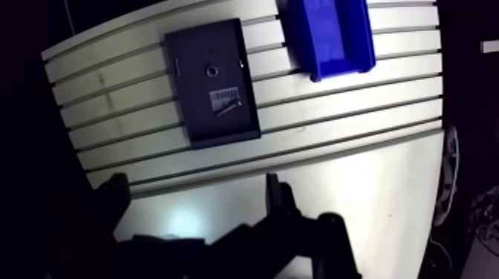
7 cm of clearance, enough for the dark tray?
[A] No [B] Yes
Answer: A
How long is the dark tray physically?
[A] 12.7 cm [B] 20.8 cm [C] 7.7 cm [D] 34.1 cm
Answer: B
